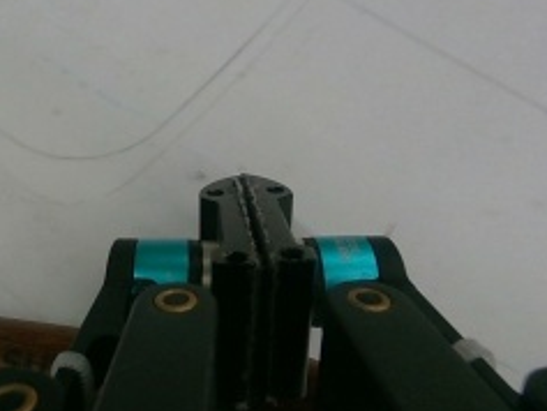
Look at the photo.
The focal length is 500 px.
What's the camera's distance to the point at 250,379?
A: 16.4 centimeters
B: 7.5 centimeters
B: 7.5 centimeters
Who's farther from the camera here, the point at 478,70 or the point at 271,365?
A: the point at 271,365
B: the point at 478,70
B: the point at 478,70
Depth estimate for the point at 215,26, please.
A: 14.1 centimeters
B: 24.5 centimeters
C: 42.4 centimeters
A: 14.1 centimeters
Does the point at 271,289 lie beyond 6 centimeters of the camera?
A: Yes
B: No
A: Yes
